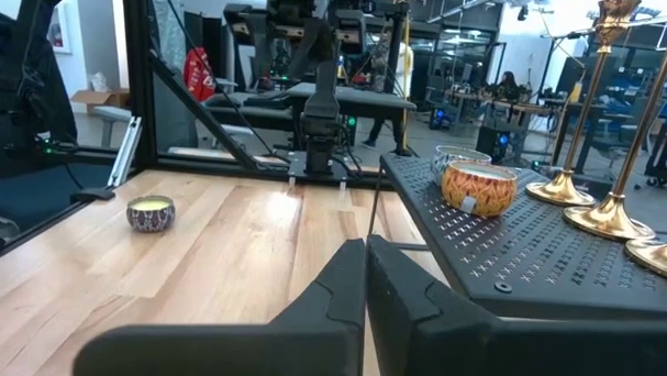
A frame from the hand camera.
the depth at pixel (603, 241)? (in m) 0.282
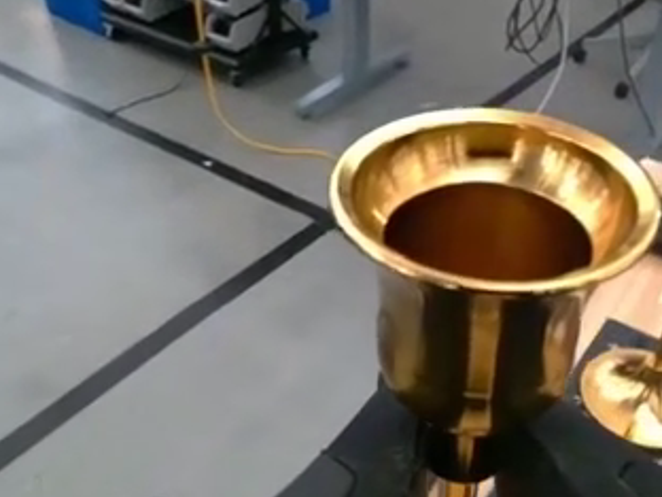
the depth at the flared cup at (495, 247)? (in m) 0.095
